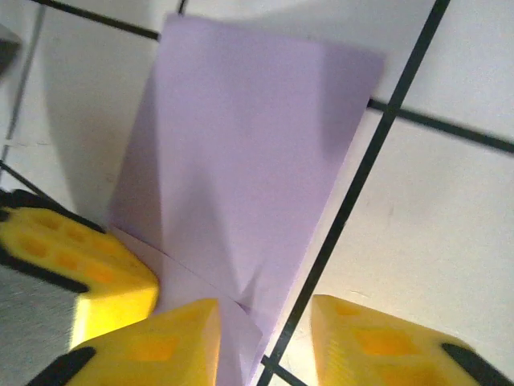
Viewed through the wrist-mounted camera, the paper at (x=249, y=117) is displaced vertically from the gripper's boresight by 4 centimetres up.
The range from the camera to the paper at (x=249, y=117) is 12 centimetres.
